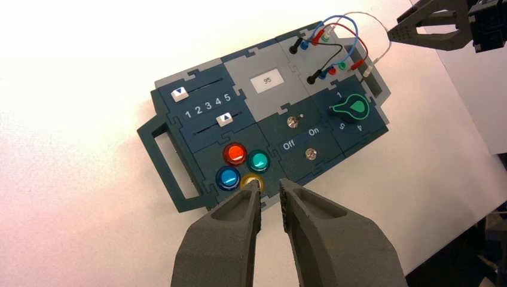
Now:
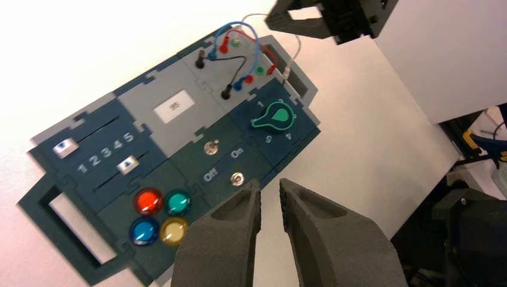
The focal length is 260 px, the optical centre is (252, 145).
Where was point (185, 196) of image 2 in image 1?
[266, 157]
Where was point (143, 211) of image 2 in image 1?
[230, 161]
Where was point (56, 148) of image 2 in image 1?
[173, 93]
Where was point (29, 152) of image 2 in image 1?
[152, 92]
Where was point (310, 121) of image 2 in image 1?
[380, 119]
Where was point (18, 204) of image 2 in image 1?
[137, 131]
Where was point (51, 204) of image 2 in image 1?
[156, 139]
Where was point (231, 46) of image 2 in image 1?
[321, 40]
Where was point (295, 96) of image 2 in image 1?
[370, 94]
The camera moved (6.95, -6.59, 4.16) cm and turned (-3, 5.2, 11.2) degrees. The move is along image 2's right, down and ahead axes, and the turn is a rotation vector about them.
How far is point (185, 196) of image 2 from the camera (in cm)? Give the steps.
Same point in image 1: (266, 157)
Lens distortion: small
Corrected for the turn = (266, 157) rotated by (3, -5.2, -11.2) degrees = (243, 143)
Disparity in x = 243 - 185 = 58 px
Pixels from centre = 243 - 252 = -9 px
Depth = (focal length * move right - pixels from centre * move ahead) / disparity = (260 * 6.95 - (-9) * 4.16) / 58 = (1807 - (-37.44)) / 58 = 1844.44 / 58 = 31.8 cm
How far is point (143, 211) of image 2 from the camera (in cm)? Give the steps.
Same point in image 1: (230, 161)
Lens distortion: small
Corrected for the turn = (230, 161) rotated by (3, -5.2, -11.2) degrees = (208, 154)
Disparity in x = 208 - 143 = 65 px
Pixels from centre = 208 - 252 = -44 px
Depth = (focal length * move right - pixels from centre * move ahead) / disparity = (260 * 6.95 - (-44) * 4.16) / 65 = (1807 - (-183.04)) / 65 = 1990.04 / 65 = 30.6 cm
